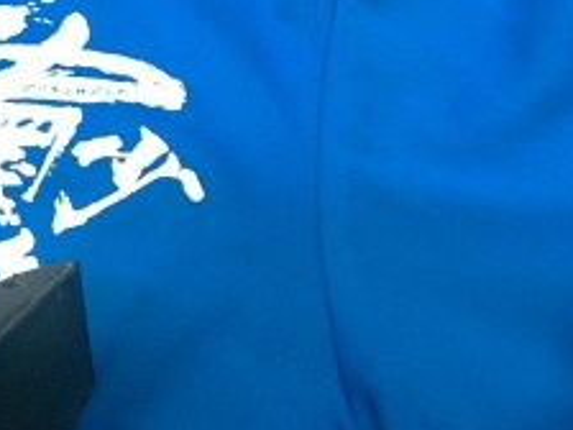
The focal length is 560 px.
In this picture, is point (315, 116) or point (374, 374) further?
point (315, 116)

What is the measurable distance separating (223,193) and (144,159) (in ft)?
0.061

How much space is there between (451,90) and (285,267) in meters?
0.052

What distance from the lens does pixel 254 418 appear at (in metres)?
0.092

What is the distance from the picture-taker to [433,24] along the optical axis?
129mm

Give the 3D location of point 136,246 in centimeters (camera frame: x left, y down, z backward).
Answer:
(2.8, 0.6, -10.5)

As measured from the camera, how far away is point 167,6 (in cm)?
13.6

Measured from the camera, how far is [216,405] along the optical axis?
0.307 ft

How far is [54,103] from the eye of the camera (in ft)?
0.402

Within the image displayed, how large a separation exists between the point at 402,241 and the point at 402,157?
0.058 feet

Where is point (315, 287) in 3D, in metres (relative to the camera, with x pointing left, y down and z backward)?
(-0.005, 0.013, -0.099)

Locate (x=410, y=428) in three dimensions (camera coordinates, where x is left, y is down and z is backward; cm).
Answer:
(-2.0, 3.5, -8.9)

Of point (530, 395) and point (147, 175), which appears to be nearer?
point (530, 395)

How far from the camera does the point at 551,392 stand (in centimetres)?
8.9

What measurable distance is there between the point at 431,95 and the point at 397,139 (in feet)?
0.045

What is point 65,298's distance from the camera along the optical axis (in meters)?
0.081

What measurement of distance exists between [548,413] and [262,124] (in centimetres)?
7.6

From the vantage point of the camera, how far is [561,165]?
106mm

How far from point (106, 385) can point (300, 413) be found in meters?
0.034

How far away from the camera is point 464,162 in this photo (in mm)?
107

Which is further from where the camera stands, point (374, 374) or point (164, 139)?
point (164, 139)
